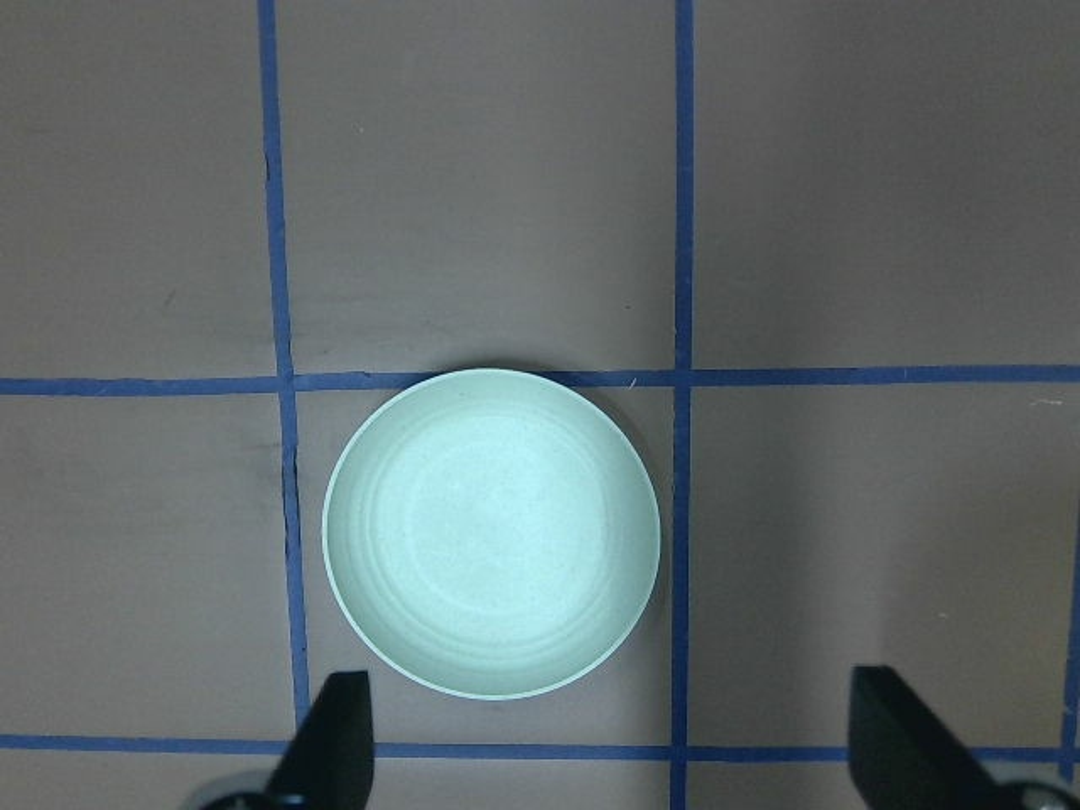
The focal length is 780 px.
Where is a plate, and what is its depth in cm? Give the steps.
Pixel: (491, 532)
Edge pixels: (323, 534), (660, 534)
Apparent size = 660 - 323 = 337 px
Actual size ≈ 20.1 cm
Depth = focal length × actual size / apparent size = 780 × 20.1 / 337 = 46.5 cm
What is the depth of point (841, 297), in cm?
46.0
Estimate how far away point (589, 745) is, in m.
0.499
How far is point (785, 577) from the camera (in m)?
0.480
